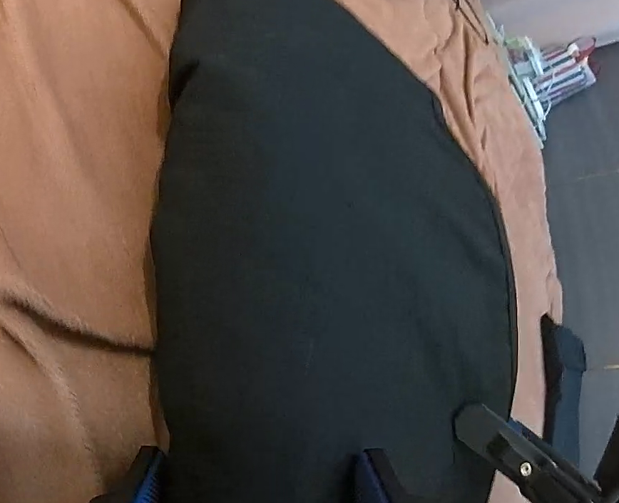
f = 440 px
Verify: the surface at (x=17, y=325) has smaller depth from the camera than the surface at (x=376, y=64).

yep

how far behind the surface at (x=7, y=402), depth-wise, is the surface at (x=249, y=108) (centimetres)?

6.6

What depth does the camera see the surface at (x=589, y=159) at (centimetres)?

136.5

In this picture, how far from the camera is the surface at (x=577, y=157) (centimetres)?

139.9

